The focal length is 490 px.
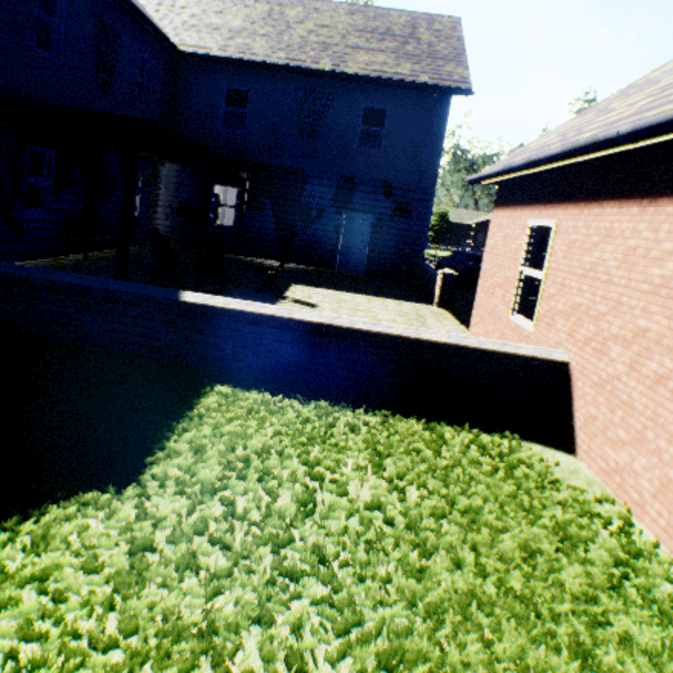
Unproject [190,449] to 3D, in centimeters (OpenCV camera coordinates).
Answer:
(-120, 89, 407)

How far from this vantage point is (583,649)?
2.81 metres

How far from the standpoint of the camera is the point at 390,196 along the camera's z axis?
57.4ft

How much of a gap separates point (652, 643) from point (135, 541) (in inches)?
116

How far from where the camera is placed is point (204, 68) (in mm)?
16481

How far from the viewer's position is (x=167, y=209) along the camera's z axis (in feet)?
58.2

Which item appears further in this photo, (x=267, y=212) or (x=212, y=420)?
(x=267, y=212)

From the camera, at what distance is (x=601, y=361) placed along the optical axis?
5225 mm

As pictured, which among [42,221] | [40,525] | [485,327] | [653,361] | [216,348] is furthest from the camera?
[42,221]

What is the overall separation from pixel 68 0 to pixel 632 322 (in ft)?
41.8

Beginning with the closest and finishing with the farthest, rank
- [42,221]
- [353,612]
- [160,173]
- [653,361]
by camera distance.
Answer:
[353,612] < [653,361] < [42,221] < [160,173]

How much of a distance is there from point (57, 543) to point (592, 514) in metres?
3.92

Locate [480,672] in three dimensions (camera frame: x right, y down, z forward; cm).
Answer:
(68, 158, 259)

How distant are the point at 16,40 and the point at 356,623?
1147 centimetres

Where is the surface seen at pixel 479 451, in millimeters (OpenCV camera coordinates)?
(1364, 1073, 4993)

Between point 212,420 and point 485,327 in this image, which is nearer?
point 212,420

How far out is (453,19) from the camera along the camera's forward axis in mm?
20275

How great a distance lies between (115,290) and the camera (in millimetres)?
5784

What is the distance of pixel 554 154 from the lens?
231 inches

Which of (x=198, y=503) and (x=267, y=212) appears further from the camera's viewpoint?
(x=267, y=212)

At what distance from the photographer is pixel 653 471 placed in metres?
4.31

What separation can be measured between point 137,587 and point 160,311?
145 inches

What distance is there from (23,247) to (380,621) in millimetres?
11096
